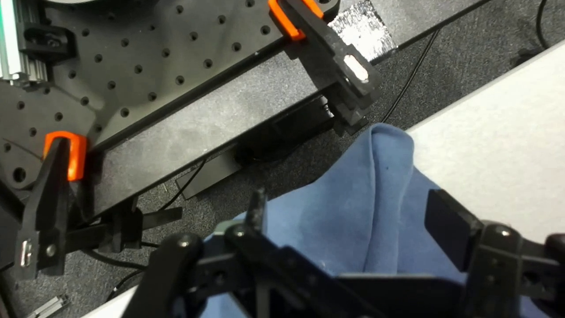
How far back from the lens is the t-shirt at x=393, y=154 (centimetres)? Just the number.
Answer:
21.3
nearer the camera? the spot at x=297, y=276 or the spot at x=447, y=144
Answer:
spot at x=297, y=276
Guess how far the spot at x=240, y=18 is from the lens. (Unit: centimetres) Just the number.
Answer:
25.0
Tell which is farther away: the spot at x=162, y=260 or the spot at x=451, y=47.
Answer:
spot at x=451, y=47
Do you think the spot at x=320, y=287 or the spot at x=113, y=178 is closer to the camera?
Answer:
spot at x=320, y=287
